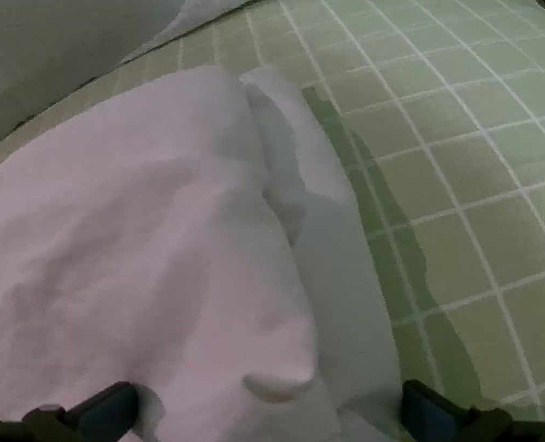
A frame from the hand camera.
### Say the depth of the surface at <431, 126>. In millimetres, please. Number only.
218

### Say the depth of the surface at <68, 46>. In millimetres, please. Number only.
392

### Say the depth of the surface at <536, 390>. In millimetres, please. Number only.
120

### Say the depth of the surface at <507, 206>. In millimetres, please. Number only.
172

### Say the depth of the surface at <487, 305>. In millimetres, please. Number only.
148

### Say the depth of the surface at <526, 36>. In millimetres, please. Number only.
253

